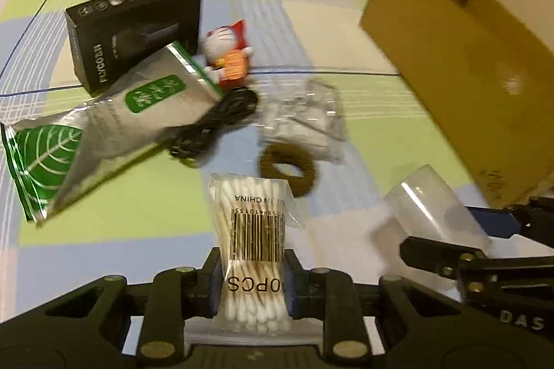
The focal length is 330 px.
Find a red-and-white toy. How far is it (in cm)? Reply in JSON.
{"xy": [228, 53], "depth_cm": 29.4}
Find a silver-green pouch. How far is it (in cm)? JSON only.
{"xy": [59, 156], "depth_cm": 20.8}
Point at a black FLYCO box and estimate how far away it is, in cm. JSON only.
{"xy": [113, 31], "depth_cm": 24.9}
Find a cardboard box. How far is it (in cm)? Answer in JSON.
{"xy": [519, 120], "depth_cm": 23.0}
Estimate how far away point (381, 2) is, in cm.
38.1
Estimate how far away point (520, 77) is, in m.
0.216
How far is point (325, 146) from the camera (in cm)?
26.7
